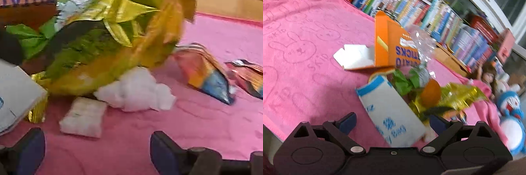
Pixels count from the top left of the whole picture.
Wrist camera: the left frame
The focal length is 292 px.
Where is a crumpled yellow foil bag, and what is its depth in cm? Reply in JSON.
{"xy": [122, 34], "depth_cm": 18.8}
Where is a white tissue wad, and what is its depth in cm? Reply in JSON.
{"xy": [135, 88], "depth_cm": 20.8}
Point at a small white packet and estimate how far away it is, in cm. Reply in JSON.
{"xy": [84, 116], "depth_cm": 19.2}
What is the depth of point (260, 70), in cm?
26.7
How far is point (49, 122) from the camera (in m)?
0.198
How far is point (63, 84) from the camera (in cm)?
20.1
